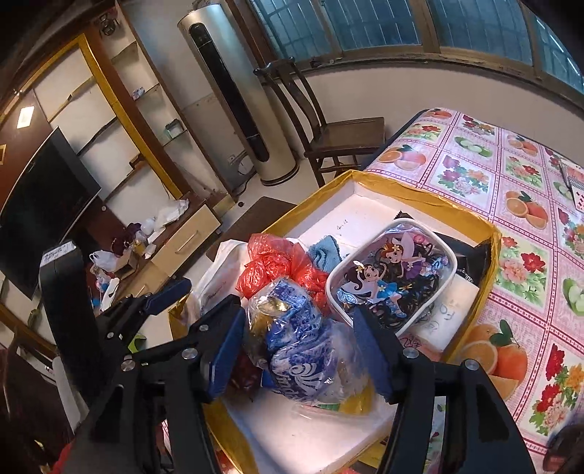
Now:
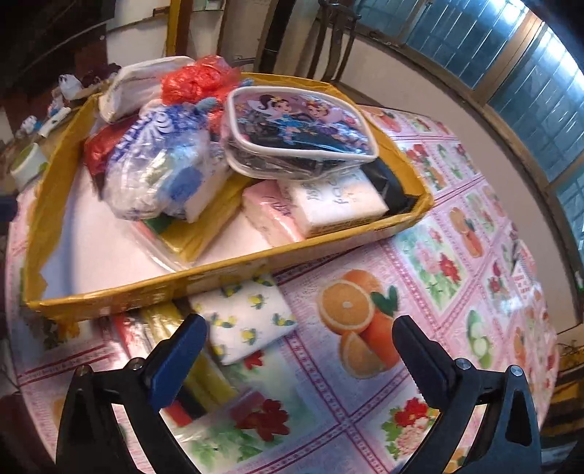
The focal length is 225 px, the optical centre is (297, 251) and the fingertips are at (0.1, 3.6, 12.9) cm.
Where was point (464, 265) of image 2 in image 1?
[541, 246]
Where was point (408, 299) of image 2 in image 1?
[516, 320]
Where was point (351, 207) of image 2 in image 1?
[458, 314]
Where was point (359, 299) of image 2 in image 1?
[483, 350]
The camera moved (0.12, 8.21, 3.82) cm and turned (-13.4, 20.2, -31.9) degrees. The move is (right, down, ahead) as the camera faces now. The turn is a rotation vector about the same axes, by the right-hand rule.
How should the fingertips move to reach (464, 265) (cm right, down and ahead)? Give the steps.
In image 1: (541, 246)
Lens distortion: too large to triangulate
Depth by eye ~ 24.3 cm
Right of the camera ~ 22.5 cm
Down from the camera ~ 1.9 cm
From the fingertips = (right, down, depth) - fingertips = (22.5, 1.9, 24.3) - (0.1, 3.6, 12.9) = (22.4, -1.7, 11.4) cm
If I closed now, would that point be between the fingertips? no
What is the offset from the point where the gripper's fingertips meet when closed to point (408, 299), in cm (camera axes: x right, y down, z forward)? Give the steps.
In image 1: (516, 320)
Lens distortion: too large to triangulate
Depth by eye ~ 19.4 cm
Right of the camera ~ 10.6 cm
Down from the camera ~ 4.6 cm
From the fingertips = (right, down, depth) - fingertips = (10.6, 4.6, 19.4) - (0.1, 3.6, 12.9) = (10.5, 1.0, 6.5) cm
If I closed now, would that point be between the fingertips? no
